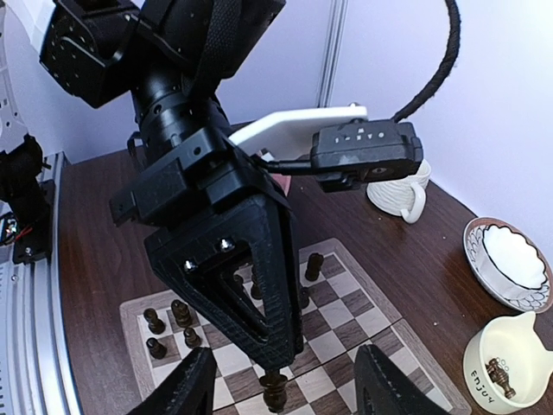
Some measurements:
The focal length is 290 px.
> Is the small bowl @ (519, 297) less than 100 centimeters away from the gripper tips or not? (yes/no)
yes
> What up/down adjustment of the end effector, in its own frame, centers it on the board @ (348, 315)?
down: 14.5 centimeters
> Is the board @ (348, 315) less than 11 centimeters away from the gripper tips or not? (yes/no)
no
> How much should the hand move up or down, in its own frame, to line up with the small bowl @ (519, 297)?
down: 16.5 centimeters
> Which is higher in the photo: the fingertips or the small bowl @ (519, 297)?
the small bowl @ (519, 297)
